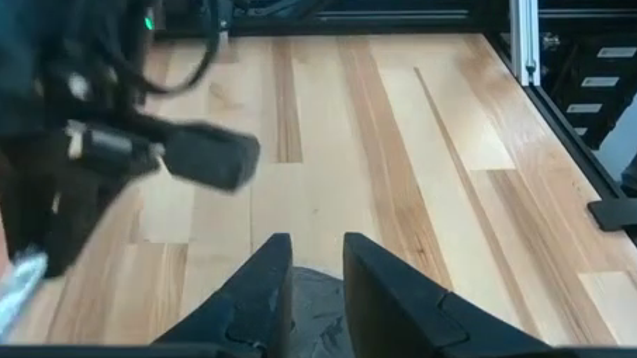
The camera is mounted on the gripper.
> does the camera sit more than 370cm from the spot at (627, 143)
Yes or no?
no
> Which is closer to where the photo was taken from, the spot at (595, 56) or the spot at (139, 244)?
the spot at (139, 244)
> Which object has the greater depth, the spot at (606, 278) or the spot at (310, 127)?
the spot at (310, 127)
